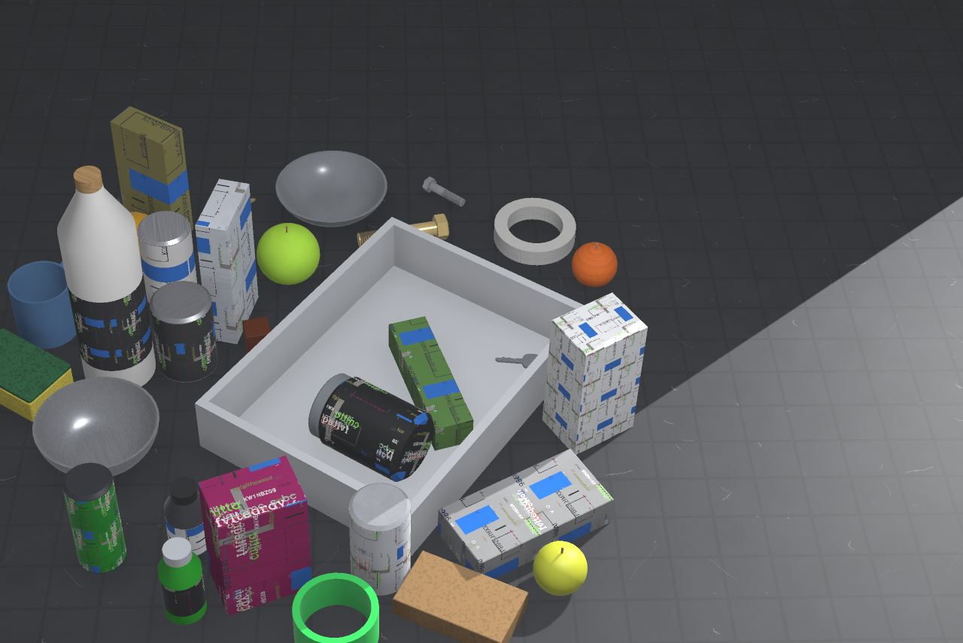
Nearer to camera: the box located at (256, 534), or the point at (32, 100)?
A. the point at (32, 100)
B. the box located at (256, 534)
B
How far away from the viewer does the jar located at (371, 426) sit?
A. 1.09 meters
B. 3.29 meters
C. 1.90 meters
C
At what distance from the camera does the bottle located at (186, 515) appear?
A. 0.99 meters
B. 1.80 meters
C. 0.55 meters
B
Looking at this photo, what's the depth of the point at (842, 166)?
A. 2.39 meters
B. 3.95 meters
A
